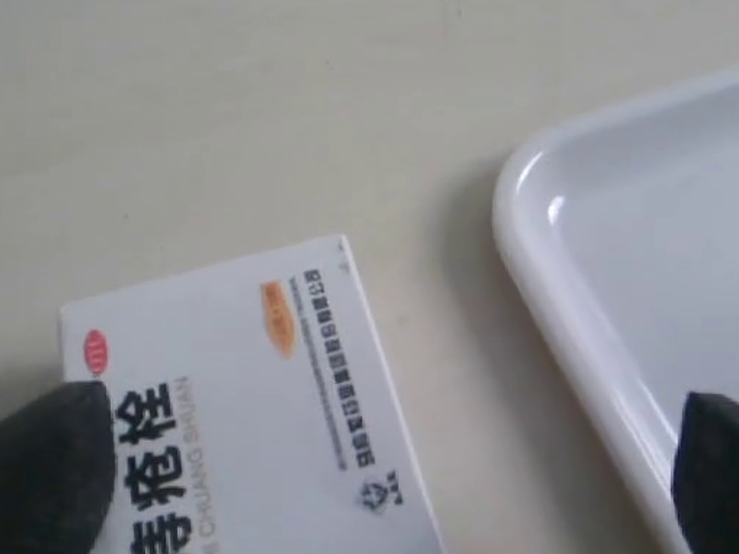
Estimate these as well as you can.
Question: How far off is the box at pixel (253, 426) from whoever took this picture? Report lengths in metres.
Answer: That's 0.121 m.

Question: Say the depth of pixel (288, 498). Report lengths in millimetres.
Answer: Close to 117 mm.

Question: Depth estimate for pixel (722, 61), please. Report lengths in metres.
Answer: Roughly 0.204 m.

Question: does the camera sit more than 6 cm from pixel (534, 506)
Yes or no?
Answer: yes

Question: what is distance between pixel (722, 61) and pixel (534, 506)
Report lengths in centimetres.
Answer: ~14.1 cm

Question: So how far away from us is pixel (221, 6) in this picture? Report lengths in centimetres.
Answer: Roughly 21.2 cm from the viewpoint.

